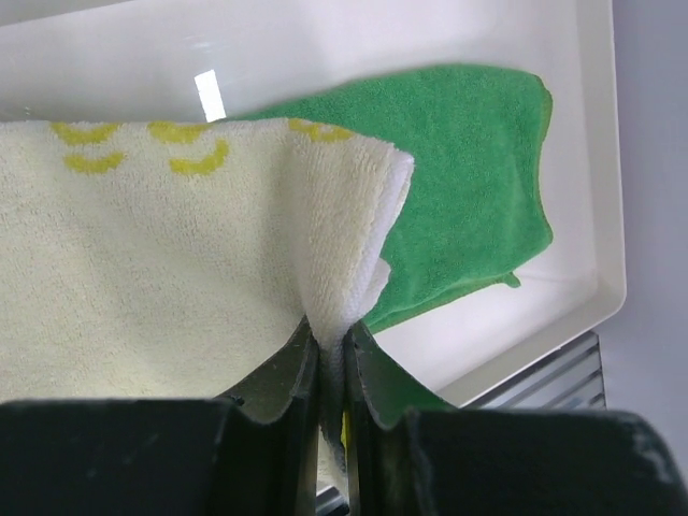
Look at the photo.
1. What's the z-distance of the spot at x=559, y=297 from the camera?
about 0.344 meters
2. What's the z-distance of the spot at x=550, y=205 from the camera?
about 0.316 meters
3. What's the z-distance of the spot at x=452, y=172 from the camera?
about 0.256 meters
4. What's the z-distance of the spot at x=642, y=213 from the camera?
about 0.323 meters
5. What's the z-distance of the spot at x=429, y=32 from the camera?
about 0.248 meters
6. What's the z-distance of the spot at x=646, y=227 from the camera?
about 0.325 meters
